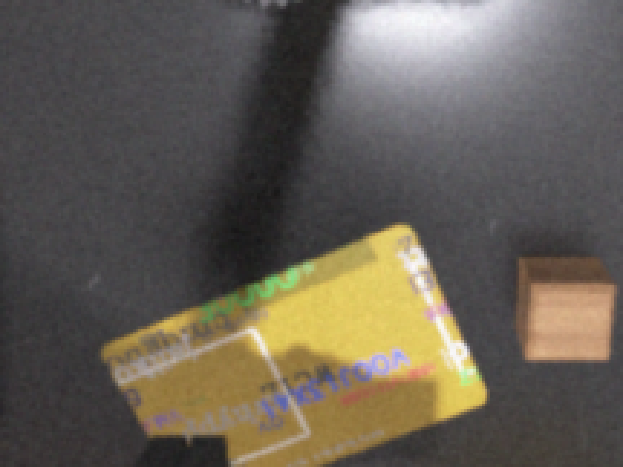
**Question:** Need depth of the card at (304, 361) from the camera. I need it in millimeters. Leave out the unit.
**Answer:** 205

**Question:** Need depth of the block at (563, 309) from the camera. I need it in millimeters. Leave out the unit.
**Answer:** 173

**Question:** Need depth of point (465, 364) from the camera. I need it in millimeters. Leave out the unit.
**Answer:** 201

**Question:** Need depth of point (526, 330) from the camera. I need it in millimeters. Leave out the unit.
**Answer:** 179

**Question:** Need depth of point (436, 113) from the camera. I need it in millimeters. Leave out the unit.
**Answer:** 179

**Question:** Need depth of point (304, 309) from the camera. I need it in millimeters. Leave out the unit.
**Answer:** 199

